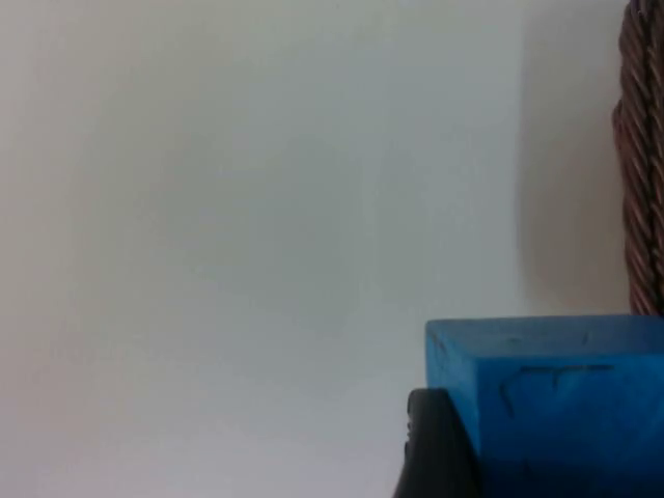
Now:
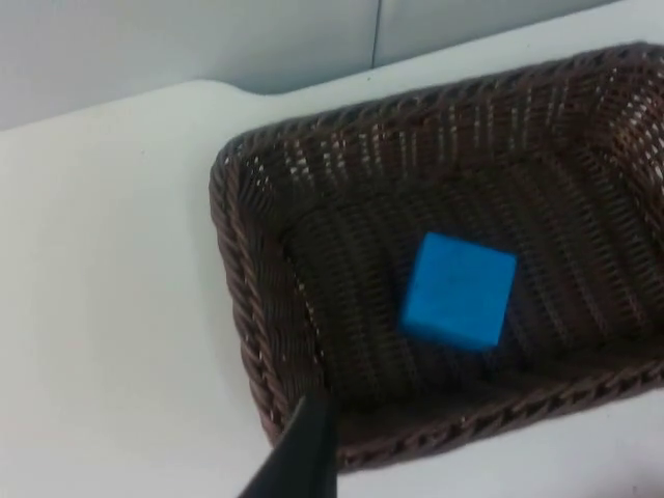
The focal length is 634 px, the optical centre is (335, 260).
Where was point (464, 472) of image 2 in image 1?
out of view
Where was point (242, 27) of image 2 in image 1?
out of view
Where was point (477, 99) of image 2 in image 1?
out of view
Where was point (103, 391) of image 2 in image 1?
[390, 220]
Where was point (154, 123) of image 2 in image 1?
out of view
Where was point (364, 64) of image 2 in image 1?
out of view
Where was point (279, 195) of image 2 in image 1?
out of view
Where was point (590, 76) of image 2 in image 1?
out of view
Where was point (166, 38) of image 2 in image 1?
out of view
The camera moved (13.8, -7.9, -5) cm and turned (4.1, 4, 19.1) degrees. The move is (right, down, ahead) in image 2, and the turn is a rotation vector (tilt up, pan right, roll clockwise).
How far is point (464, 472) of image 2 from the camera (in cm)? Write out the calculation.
Match in image 1: out of view, so can't triangulate
Estimated depth ≈ 36.5 cm
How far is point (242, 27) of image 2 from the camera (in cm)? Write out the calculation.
Match in image 1: out of view, so can't triangulate
Estimated depth ≈ 40.7 cm
